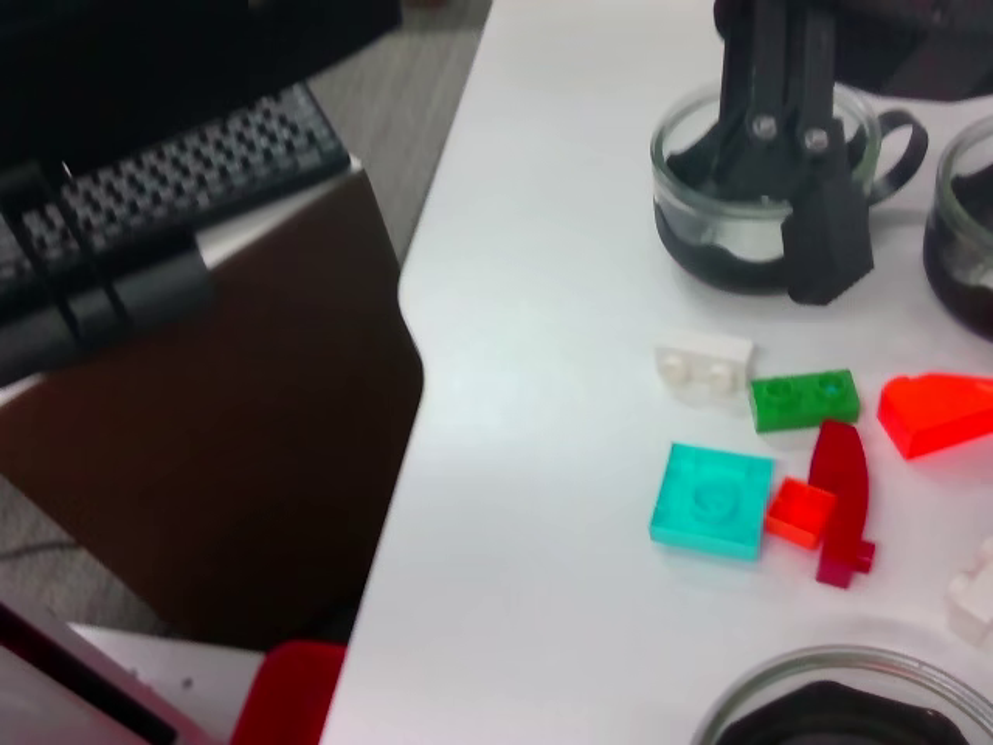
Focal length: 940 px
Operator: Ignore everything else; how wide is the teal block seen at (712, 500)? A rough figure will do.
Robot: about 3 cm
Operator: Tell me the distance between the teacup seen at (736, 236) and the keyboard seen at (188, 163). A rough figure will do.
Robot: about 56 cm
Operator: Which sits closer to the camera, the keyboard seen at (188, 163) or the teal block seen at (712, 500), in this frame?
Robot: the teal block
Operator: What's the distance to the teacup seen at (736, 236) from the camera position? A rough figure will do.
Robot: about 31 cm
